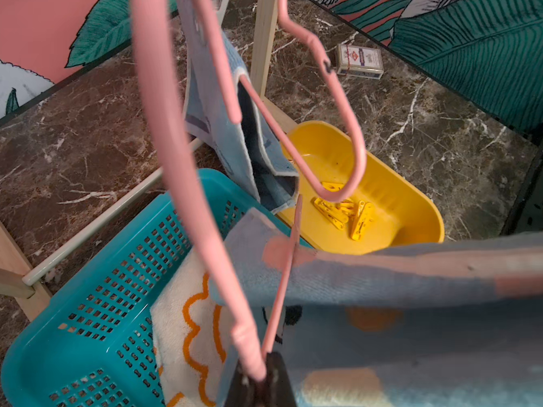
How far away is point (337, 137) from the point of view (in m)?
0.41

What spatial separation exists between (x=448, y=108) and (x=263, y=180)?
457 mm

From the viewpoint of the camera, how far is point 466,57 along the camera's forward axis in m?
0.60

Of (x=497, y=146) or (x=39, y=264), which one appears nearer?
(x=39, y=264)

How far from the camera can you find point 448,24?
1.925 ft

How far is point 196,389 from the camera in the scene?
26.1 centimetres

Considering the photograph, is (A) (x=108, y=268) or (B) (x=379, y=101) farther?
(B) (x=379, y=101)

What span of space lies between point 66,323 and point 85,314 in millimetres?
17

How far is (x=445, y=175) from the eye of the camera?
49.3 cm

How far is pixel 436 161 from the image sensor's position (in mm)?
502

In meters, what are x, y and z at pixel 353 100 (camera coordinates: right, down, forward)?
(0.153, -0.184, 0.535)

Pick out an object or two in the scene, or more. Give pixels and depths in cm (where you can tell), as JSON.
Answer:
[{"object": "pink hanger", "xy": [175, 144]}, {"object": "teal basket", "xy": [40, 354], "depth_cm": 22.8}, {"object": "marble table", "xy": [62, 165], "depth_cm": 39.0}, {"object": "yellow tray", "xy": [397, 178], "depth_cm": 39.6}]

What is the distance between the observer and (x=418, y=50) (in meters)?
0.65

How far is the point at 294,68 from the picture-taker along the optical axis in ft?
1.77

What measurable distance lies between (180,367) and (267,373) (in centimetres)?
23.3

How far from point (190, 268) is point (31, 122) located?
367 mm

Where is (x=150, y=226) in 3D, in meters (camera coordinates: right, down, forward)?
(-0.127, 0.022, 0.274)

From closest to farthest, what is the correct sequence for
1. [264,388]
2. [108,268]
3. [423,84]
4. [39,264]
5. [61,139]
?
1. [264,388]
2. [108,268]
3. [39,264]
4. [61,139]
5. [423,84]
